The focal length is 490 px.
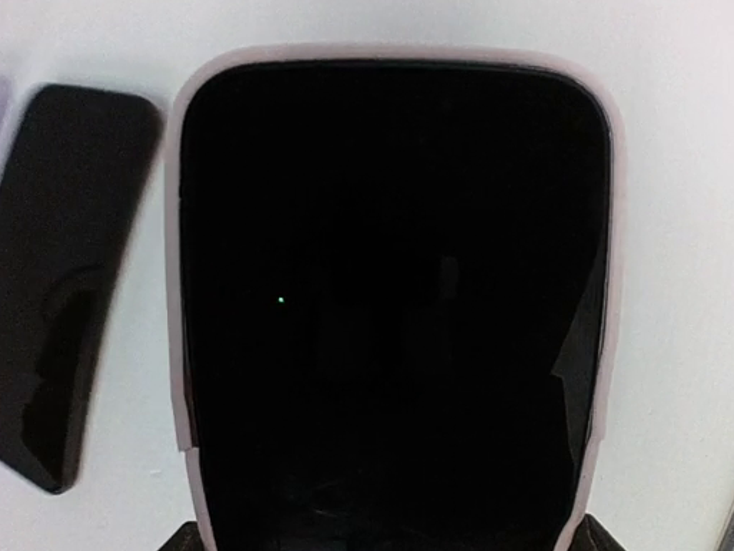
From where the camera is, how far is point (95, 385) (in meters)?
0.154

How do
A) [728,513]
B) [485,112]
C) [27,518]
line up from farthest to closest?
[27,518], [728,513], [485,112]

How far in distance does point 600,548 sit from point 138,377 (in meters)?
0.145

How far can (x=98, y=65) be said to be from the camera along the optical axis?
16.7 cm

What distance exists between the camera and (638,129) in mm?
147

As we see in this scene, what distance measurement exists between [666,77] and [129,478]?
24.1 centimetres

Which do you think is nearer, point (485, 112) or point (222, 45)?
point (485, 112)

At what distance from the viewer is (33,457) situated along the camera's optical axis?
14.9 cm

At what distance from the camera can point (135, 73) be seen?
16.4 cm

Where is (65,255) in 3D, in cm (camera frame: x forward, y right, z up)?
(15.3, -10.7, 0.8)

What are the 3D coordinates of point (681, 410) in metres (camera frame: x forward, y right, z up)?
(0.136, 0.105, -0.044)

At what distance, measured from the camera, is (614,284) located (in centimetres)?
14.3

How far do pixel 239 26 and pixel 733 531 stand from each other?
0.258m

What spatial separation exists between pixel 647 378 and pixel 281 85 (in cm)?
13.8

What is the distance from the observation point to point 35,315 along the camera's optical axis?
15.2 cm

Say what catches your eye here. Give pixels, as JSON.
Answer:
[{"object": "phone", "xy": [389, 286]}]

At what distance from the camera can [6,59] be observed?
174mm
